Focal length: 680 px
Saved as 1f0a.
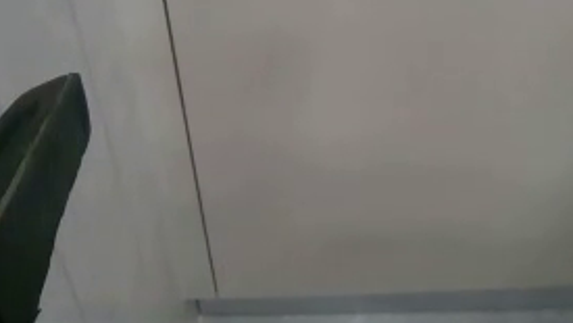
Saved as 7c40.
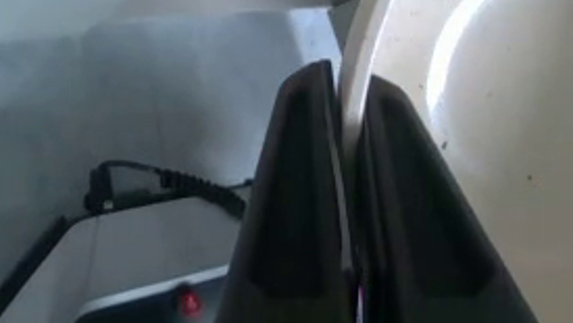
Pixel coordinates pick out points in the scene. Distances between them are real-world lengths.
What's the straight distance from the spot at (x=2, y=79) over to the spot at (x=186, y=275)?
About 34.0 centimetres.
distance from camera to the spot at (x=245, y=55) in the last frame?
I'd say 97.7 centimetres.
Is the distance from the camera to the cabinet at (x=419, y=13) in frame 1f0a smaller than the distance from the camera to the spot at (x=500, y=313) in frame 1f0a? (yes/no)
Yes.
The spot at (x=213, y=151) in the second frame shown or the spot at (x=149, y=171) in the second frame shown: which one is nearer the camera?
Pretty sure it's the spot at (x=149, y=171) in the second frame shown.
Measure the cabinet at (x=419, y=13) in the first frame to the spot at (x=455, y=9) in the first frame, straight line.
That's roughly 2.8 centimetres.
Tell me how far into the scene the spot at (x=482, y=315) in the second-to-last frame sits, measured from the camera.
Somewhere near 79.1 centimetres.
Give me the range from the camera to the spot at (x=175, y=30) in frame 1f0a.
Depth: 51.9 centimetres.
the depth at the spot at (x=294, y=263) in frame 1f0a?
Around 73.0 centimetres.
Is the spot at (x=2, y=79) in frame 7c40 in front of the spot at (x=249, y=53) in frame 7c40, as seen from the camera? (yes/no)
Yes.
